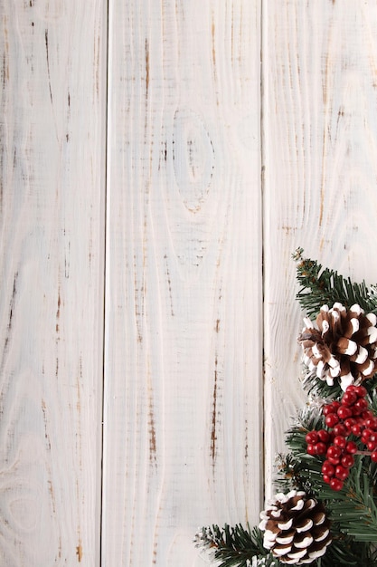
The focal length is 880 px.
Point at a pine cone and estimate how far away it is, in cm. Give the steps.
Location: (296, 528)
Opposite edges: (278, 494), (312, 561)
Size in the image = sqrt((312 - 278)**2 + (561 - 494)**2) = 75 px
True size ~ 5.0 cm
Depth = focal length * true size / size in the image = 880 * 5.0 / 75 = 58.7 cm
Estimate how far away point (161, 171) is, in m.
0.70
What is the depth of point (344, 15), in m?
0.71
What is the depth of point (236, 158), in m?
0.70
